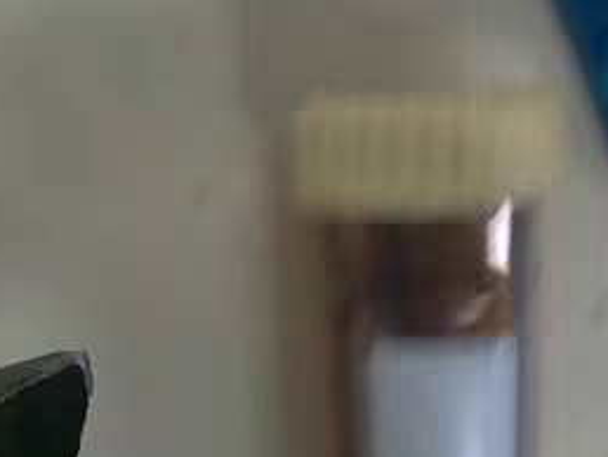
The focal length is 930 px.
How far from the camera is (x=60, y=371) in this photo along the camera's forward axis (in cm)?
9.5

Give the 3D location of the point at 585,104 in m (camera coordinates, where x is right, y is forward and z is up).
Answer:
(0.044, 0.145, 0.019)

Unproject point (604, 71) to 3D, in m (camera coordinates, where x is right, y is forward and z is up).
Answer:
(0.043, 0.135, 0.022)

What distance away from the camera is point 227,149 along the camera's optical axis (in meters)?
0.136

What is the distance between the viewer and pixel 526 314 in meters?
0.148

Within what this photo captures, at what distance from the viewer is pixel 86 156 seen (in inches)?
5.21

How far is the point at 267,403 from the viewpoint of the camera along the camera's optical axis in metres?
0.145

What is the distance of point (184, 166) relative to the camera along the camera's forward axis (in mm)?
135

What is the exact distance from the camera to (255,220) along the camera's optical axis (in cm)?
13.9

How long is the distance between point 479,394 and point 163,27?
6.6 centimetres

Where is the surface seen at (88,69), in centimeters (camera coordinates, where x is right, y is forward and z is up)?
(-2.9, 13.0, 2.2)

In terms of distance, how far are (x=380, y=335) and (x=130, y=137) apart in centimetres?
4.5

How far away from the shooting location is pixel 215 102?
0.135m

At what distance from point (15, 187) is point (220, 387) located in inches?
1.65

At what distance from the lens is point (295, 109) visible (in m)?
0.136
